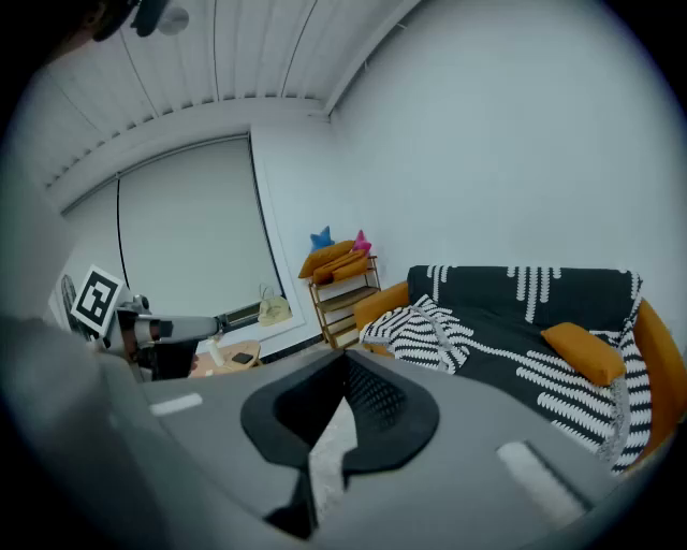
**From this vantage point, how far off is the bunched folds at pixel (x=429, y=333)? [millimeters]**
782

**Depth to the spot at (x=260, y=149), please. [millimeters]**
1326

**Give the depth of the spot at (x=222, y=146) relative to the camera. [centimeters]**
126.3

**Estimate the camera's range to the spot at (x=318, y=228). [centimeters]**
161.2

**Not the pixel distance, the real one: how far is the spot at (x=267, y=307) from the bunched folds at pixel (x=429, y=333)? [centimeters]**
143.1

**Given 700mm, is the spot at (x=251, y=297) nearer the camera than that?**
Nope.

